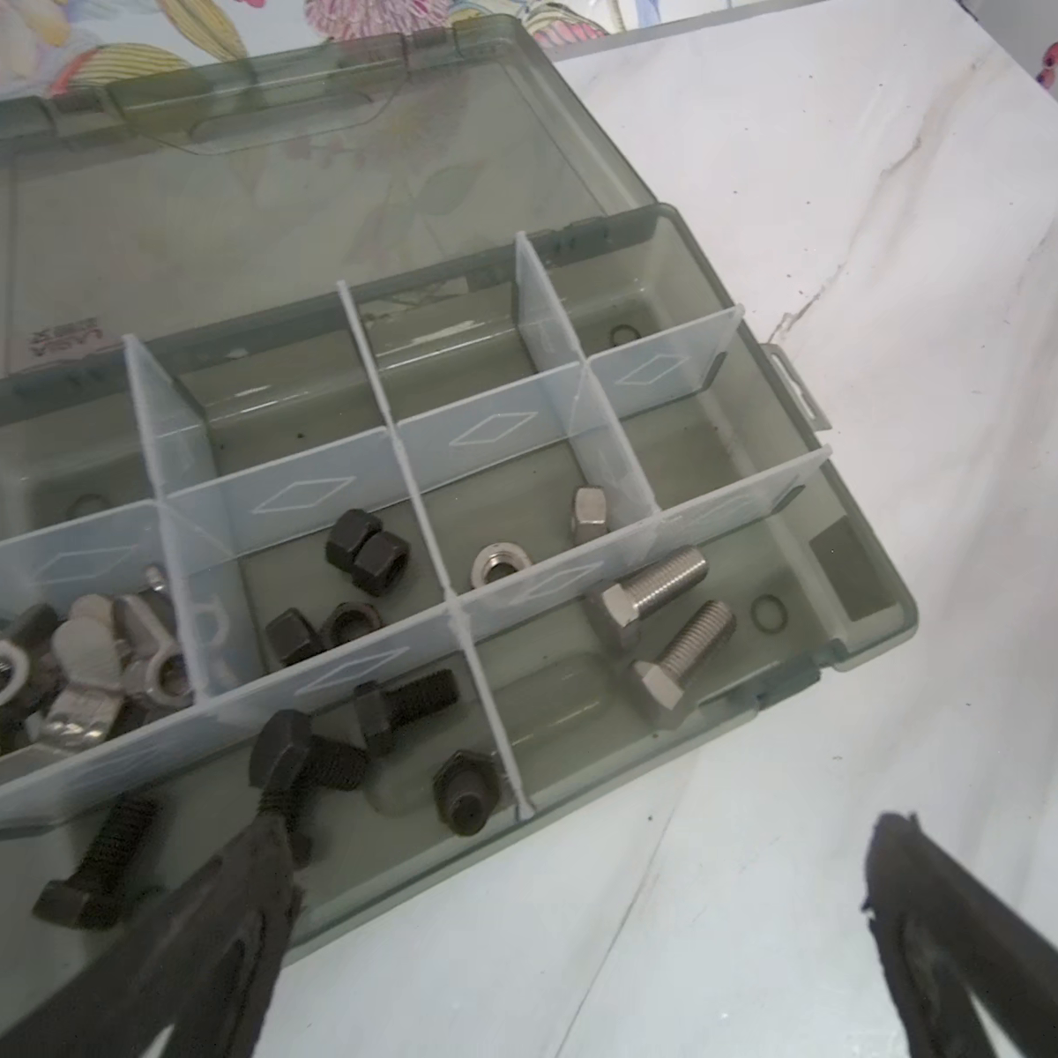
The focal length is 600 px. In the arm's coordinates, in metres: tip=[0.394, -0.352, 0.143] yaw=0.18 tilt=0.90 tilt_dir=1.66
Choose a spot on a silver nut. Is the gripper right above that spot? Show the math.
Silver nut: pixel (586, 501)
Going straight down, the gripper lands at: (544, 833)
Error right in the image: about 0.017 m
Error up in the image: about 0.109 m
Image right, in the arm's axes = (cos(yaw), sin(yaw)) = (cos(0.18), sin(0.18)) = (0.984, 0.179)
Image up, in the arm's axes = (-sin(yaw), cos(yaw)) = (-0.179, 0.984)
Move = error right * image right + error up * image up = 0.017 * (0.984, 0.179) + 0.109 * (-0.179, 0.984) = (-0.003, 0.110) m
Target = tip + move = (0.394, -0.352) + (-0.003, 0.110) = (0.391, -0.242) m
Length of the move = sqrt((-0.003)^2 + 0.110^2) = 0.110 m
Lined up (within 0.02 m)? 0.110 >= 0.02, so no
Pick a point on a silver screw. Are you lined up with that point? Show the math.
Silver screw: pixel (663, 674)
Going straight down, the gripper lands at: (544, 833)
Error right in the image: about 0.043 m
Error up in the image: about 0.046 m
Image right, in the arm's axes = (cos(yaw), sin(yaw)) = (cos(0.18), sin(0.18)) = (0.984, 0.179)
Image up, in the arm's axes = (-sin(yaw), cos(yaw)) = (-0.179, 0.984)
Move = error right * image right + error up * image up = 0.043 * (0.984, 0.179) + 0.046 * (-0.179, 0.984) = (0.034, 0.053) m
Target = tip + move = (0.394, -0.352) + (0.034, 0.053) = (0.428, -0.299) m
Length of the move = sqrt(0.034^2 + 0.053^2) = 0.063 m
Lined up (within 0.02 m)? 0.063 >= 0.02, so no
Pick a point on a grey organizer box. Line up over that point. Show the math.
Grey organizer box: pixel (145, 420)
Going straight down, the gripper lands at: (544, 833)
Error right in the image: about -0.132 m
Error up in the image: about 0.114 m
Image right, in the arm's axes = (cos(yaw), sin(yaw)) = (cos(0.18), sin(0.18)) = (0.984, 0.179)
Image up, in the arm's axes = (-sin(yaw), cos(yaw)) = (-0.179, 0.984)
Move = error right * image right + error up * image up = -0.132 * (0.984, 0.179) + 0.114 * (-0.179, 0.984) = (-0.150, 0.089) m
Target = tip + move = (0.394, -0.352) + (-0.150, 0.089) = (0.244, -0.263) m
Length of the move = sqrt((-0.150)^2 + 0.089^2) = 0.174 m
Already lined up (within 0.02 m)? 0.174 >= 0.02, so no
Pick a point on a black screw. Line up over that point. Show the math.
Black screw: pixel (75, 901)
Going straight down, the gripper lands at: (544, 833)
Error right in the image: about -0.134 m
Error up in the image: about -0.015 m
Image right, in the arm's axes = (cos(yaw), sin(yaw)) = (cos(0.18), sin(0.18)) = (0.984, 0.179)
Image up, in the arm's axes = (-sin(yaw), cos(yaw)) = (-0.179, 0.984)
Move = error right * image right + error up * image up = -0.134 * (0.984, 0.179) + (-0.015) * (-0.179, 0.984) = (-0.129, -0.039) m
Target = tip + move = (0.394, -0.352) + (-0.129, -0.039) = (0.265, -0.391) m
Length of the move = sqrt((-0.129)^2 + (-0.039)^2) = 0.135 m
Already lined up (within 0.02 m)? 0.135 >= 0.02, so no
